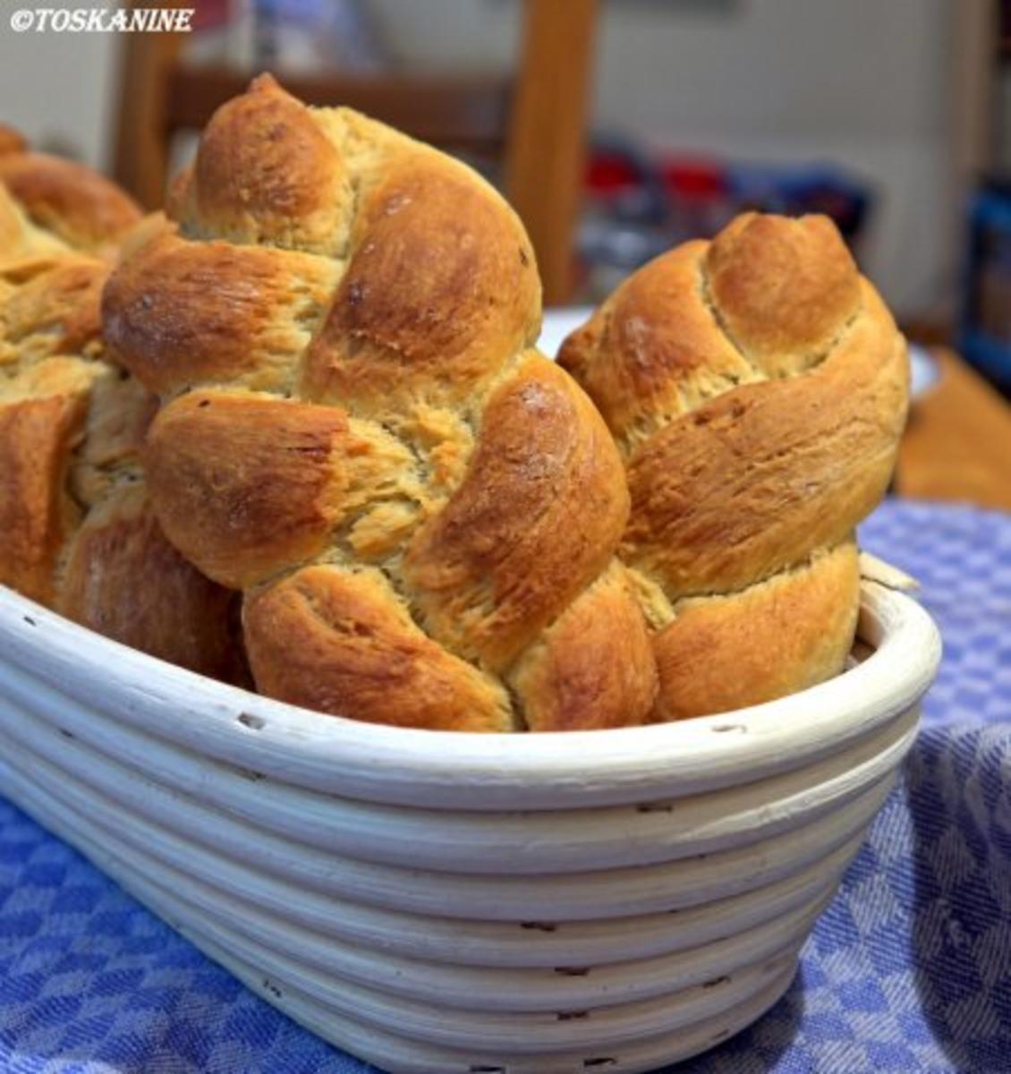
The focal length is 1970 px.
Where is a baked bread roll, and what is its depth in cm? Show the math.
Position in the image: (377, 431)
Endpoints: (216, 115), (538, 727)
Span in pixels = √((538 − 216)² + (727 − 115)²) = 692 px
Real span ≈ 13.0 cm
Distance from the camera = focal length × real span / span in pixels = 1970 × 13.0 / 692 = 37.0 cm
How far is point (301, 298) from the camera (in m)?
0.376
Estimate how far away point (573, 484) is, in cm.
36.6
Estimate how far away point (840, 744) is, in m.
0.361
